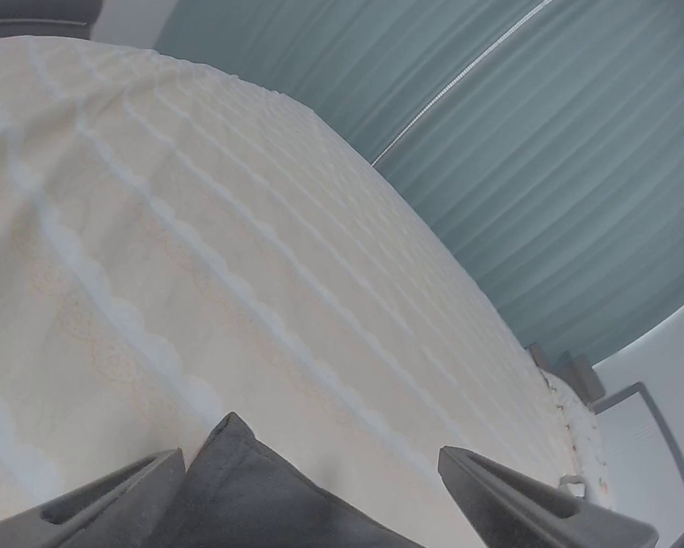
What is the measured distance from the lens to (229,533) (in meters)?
0.075

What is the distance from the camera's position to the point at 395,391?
0.233 metres

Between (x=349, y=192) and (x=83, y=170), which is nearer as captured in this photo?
(x=83, y=170)

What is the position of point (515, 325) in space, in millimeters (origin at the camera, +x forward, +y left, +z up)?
(1420, -976, -260)

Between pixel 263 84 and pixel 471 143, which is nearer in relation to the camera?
pixel 471 143

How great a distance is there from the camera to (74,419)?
69mm

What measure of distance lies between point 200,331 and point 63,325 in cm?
7.1

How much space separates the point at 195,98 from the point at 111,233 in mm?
348

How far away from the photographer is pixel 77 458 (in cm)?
6.1

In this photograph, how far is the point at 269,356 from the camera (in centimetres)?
16.4

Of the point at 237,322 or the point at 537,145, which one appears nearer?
the point at 237,322

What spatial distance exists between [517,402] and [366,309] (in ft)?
1.641

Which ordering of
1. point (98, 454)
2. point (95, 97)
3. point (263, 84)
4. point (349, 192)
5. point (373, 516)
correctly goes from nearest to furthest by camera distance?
point (98, 454) < point (373, 516) < point (95, 97) < point (349, 192) < point (263, 84)

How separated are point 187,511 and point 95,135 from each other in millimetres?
277

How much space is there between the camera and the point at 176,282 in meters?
0.149

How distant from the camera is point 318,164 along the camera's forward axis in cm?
54.2

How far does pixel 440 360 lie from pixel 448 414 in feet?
0.273

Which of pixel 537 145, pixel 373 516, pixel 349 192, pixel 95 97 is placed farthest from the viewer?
pixel 537 145

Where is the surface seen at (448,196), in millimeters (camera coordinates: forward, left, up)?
(1313, -512, 377)

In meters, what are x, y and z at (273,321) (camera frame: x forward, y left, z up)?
(0.185, 0.047, -0.032)

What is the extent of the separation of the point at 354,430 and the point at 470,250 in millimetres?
1372

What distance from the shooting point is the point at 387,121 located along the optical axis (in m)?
1.263

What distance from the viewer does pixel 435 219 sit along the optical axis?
1.366m
